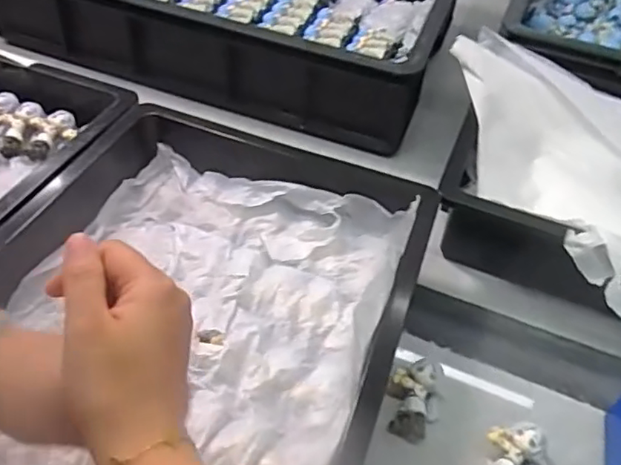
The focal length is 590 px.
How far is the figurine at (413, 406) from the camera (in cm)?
46.4
